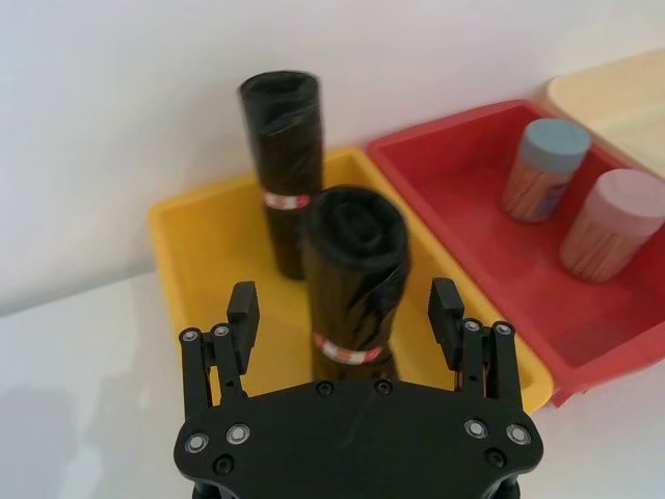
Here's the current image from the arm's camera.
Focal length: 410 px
Prompt: Given 38 cm, is the spot at (312, 33) nearer the camera than that?
Response: yes

Prompt: Give me the range from the camera to the spot at (118, 285). In centimetres, please. Number only.
Response: 34.3

Prompt: Is it the case that the spot at (499, 89) lies farther from the camera than the spot at (262, 53)?
Response: yes

Prompt: What's the camera depth reading for the spot at (523, 124)? In centimetres, please. Number only.
Response: 40.0

Prompt: From the camera, how far is the spot at (238, 416)? In centimetres, please. Number only.
Response: 10.5

